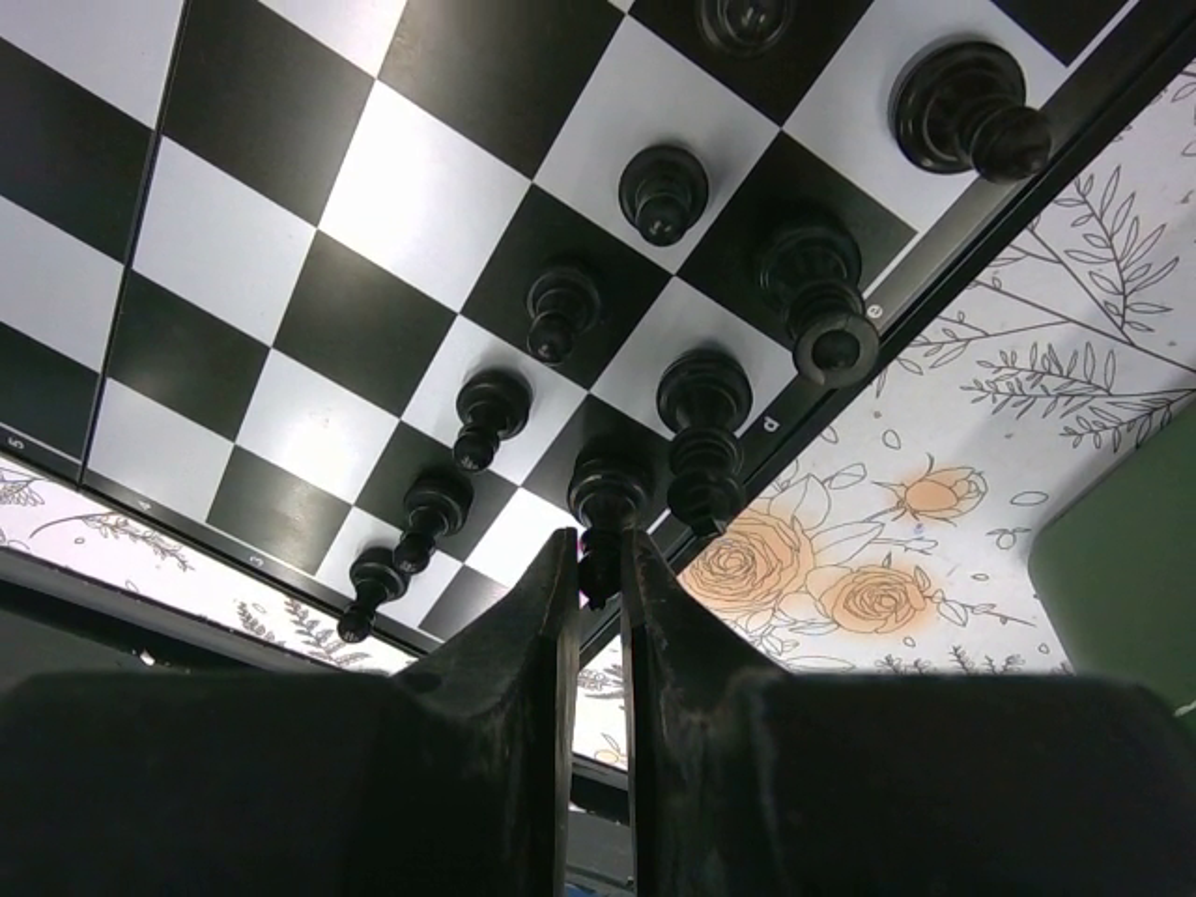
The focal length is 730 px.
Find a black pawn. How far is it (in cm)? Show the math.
Location: (496, 400)
Opposite edges: (459, 420), (525, 423)
Size in the image = √((525 − 459)² + (423 − 420)²) = 66 px
Real size ≈ 1.4 cm
Distance = focal length × real size ÷ size in the image = 730 × 1.4 ÷ 66 = 15.5 cm
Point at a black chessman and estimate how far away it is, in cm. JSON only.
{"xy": [703, 397], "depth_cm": 14.5}
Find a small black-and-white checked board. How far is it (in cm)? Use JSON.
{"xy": [313, 197], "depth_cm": 13.9}
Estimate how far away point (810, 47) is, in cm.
11.6
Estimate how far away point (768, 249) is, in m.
0.13
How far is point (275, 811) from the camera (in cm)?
3.0
